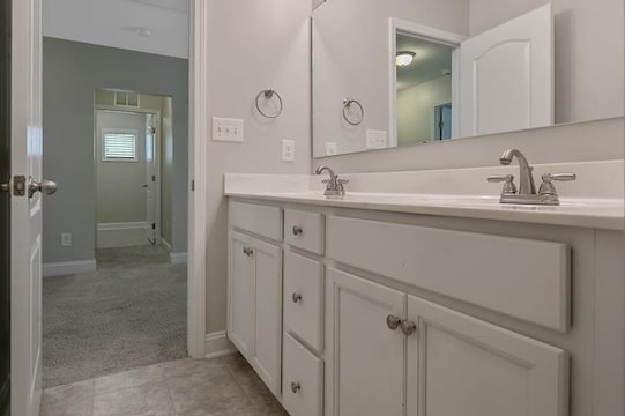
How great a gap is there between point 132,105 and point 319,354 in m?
5.72

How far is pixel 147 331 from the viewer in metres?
2.14

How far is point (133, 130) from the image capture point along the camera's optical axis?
672 cm

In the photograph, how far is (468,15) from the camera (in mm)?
1309

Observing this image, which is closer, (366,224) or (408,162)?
(366,224)

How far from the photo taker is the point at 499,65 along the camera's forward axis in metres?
1.21

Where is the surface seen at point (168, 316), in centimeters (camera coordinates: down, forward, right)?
(73, 241, -98)

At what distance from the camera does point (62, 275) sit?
3.38 metres

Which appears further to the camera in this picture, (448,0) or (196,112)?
(196,112)

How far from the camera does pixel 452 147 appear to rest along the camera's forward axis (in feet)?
4.49

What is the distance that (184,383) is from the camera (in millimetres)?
1583

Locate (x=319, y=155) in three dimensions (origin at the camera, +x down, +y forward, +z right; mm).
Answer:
(-299, 2039, 38)

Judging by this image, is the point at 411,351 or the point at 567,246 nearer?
the point at 567,246

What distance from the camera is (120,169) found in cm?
659

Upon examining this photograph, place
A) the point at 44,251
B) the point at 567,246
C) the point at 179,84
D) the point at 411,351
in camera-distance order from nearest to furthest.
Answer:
the point at 567,246, the point at 411,351, the point at 44,251, the point at 179,84

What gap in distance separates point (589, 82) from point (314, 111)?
1318 millimetres

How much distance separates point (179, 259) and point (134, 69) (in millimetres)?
2147

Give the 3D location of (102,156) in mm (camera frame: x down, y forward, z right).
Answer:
(-940, 6466, -3849)

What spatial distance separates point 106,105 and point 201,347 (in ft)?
16.6

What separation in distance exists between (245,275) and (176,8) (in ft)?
8.47

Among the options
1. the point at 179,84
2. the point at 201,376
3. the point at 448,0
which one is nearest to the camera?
the point at 448,0

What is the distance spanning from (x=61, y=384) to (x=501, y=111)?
208 centimetres

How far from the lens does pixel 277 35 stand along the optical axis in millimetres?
1989
